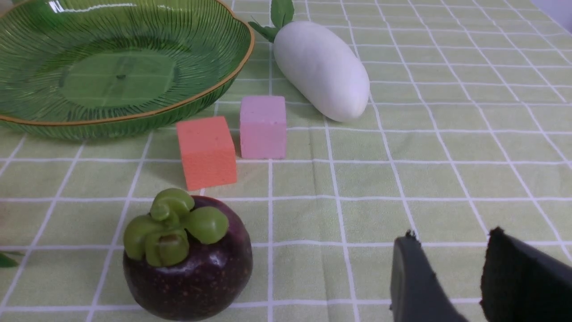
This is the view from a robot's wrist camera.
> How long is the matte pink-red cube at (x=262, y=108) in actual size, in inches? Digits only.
2
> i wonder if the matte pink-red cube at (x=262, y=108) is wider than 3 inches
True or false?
False.
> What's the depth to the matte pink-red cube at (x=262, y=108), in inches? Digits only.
12
